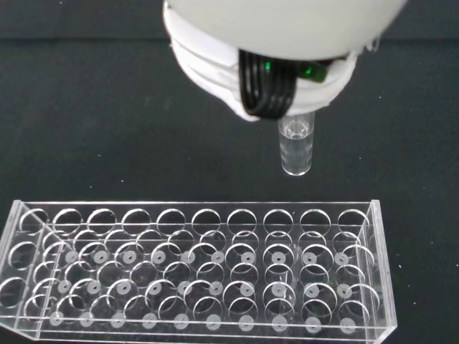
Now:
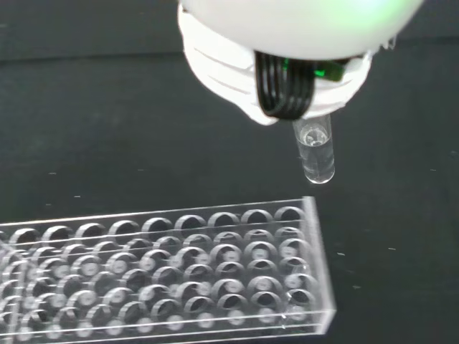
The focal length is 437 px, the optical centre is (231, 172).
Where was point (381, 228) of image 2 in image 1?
[448, 242]
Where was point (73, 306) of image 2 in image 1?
[108, 294]
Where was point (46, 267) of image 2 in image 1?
[84, 251]
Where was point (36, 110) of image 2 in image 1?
[85, 90]
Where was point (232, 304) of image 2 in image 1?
[277, 309]
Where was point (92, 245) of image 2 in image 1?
[134, 232]
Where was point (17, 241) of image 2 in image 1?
[57, 222]
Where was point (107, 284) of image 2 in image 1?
[145, 275]
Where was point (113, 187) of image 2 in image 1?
[158, 174]
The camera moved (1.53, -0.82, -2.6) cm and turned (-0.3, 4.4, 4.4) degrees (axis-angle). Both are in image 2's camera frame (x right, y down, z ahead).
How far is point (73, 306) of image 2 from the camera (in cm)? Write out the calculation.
Match in image 1: (108, 294)
Lens distortion: small
Without the rotation = (108, 294) rotated by (0.3, -4.4, -4.4) degrees = (81, 305)
Shift in x = 81 - 73 = 8 px, too small to triangulate
Depth by eye ≈ 35.9 cm
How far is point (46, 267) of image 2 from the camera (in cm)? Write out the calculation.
Match in image 1: (84, 251)
Lens distortion: small
Without the rotation = (84, 251) rotated by (0.3, -4.4, -4.4) degrees = (52, 264)
Shift in x = 52 - 46 = 6 px, too small to triangulate
Depth by eye ≈ 37.6 cm
